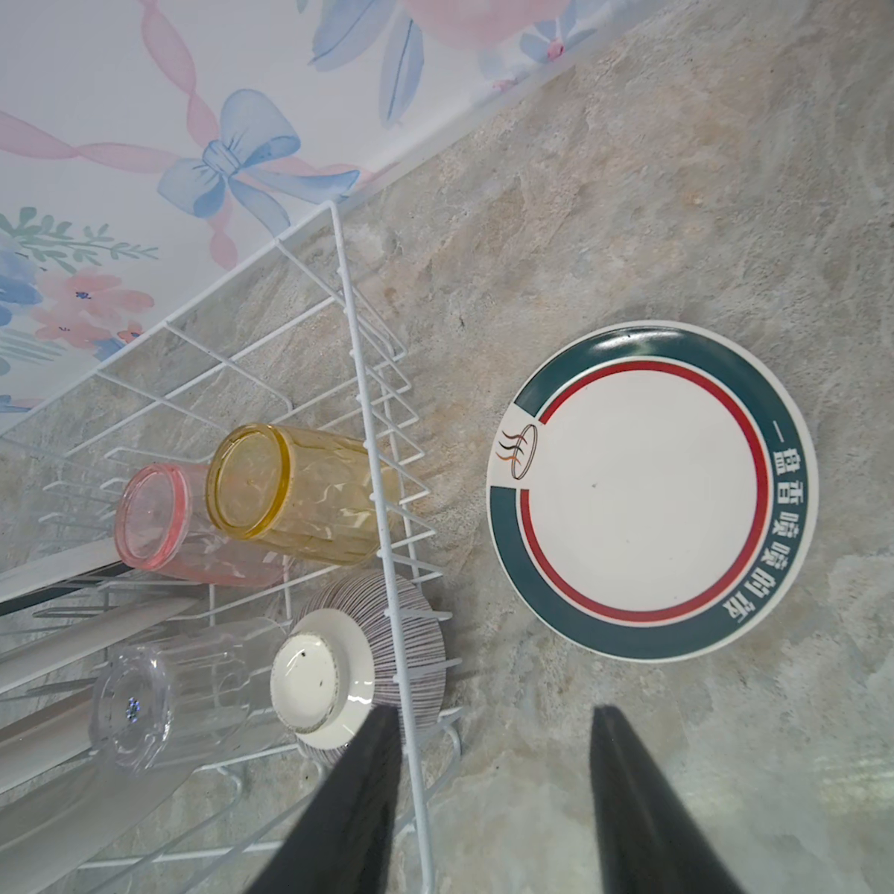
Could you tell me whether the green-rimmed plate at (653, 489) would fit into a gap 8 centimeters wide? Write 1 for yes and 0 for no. 0
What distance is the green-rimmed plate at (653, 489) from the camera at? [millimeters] Depth: 283 millimeters.
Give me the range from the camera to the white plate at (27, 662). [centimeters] The depth is 31.0 centimeters.
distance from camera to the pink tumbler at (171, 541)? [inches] Maybe 12.0 inches.
